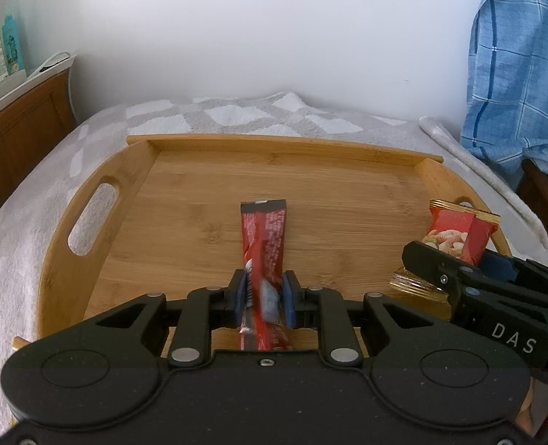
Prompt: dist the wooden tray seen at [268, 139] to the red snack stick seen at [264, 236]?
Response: 12.7 centimeters

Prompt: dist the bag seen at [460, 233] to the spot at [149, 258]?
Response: 21.6 centimeters

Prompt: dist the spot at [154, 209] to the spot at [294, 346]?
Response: 15.8 centimeters

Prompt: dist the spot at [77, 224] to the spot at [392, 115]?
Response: 54.5 centimeters

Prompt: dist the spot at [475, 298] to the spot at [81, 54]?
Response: 69.7 centimeters

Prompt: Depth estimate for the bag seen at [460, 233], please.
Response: 14.7 centimeters

